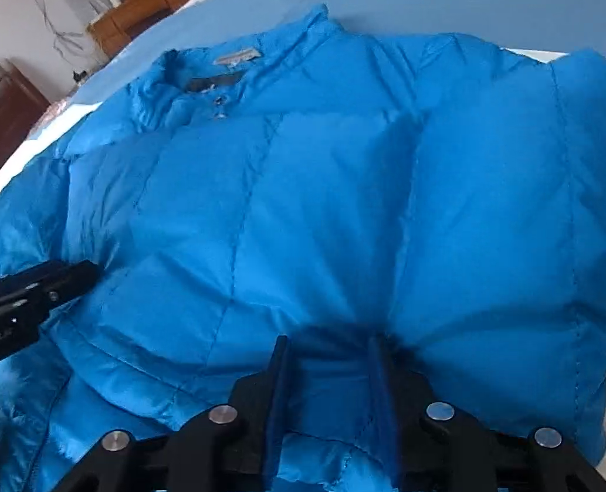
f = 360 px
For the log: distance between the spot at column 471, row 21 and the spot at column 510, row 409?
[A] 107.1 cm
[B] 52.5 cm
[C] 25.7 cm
C
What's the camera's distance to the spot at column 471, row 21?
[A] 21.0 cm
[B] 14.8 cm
A
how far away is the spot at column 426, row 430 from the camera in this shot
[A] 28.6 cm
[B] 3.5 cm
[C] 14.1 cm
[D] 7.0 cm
D
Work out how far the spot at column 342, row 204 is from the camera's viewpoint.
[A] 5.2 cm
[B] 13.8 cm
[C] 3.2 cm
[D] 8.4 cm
B
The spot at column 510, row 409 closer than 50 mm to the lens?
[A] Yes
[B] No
B
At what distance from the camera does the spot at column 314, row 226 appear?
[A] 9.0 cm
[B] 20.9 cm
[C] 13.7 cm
C
